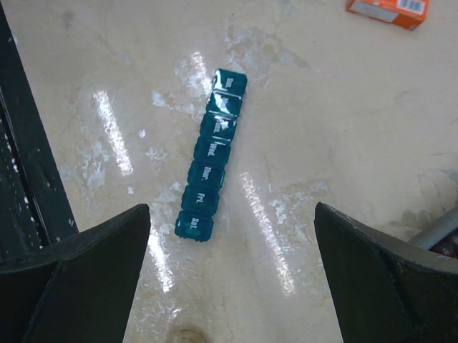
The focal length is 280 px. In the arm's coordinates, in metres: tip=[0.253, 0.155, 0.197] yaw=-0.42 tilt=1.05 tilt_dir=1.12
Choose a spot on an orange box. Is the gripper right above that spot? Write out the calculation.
Orange box: pixel (406, 13)
Where the gripper would land: (223, 218)
Gap right in the picture ~ 0.232 m
Gap up in the picture ~ 0.261 m
Picture right, in the arm's axes = (cos(yaw), sin(yaw)) = (cos(-0.42), sin(-0.42)) = (0.913, -0.408)
Picture up, in the arm's axes = (-sin(yaw), cos(yaw)) = (0.408, 0.913)
Move = gap right * picture right + gap up * picture up = 0.232 * (0.913, -0.408) + 0.261 * (0.408, 0.913) = (0.318, 0.144) m
Goal = tip + move = (0.253, 0.155) + (0.318, 0.144) = (0.571, 0.299) m
Length of the move = sqrt(0.318**2 + 0.144**2) = 0.349 m
Lined up (within 0.02 m)? 0.349 >= 0.02, so no
